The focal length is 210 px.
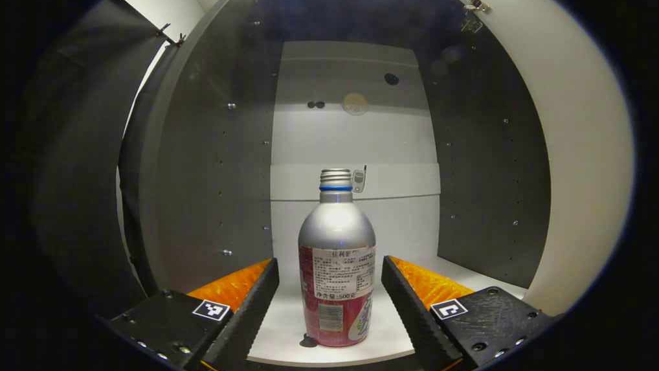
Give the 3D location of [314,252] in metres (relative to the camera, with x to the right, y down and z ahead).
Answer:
(-0.011, 0.053, 0.137)

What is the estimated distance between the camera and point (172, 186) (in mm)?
103

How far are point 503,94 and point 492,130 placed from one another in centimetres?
6.5

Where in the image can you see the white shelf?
[388,339]

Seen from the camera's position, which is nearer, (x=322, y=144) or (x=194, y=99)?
(x=194, y=99)

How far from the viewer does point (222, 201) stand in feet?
0.567

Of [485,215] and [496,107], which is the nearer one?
[496,107]

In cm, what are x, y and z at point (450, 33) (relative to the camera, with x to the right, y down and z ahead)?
(23.4, -32.2, 23.8)

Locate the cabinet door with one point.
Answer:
(576,148)

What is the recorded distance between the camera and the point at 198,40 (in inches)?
3.67

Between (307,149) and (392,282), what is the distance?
29.7 cm

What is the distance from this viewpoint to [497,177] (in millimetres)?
226

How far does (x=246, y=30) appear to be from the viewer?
168 mm

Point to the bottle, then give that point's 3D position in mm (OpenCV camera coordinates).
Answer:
[336,278], at (5, 74, 131)

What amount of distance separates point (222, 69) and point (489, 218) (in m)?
0.405

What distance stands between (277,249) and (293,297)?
110mm

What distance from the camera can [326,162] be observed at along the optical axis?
0.366m

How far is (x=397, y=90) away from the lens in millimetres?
396

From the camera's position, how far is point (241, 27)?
0.153m

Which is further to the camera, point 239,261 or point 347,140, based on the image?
point 347,140
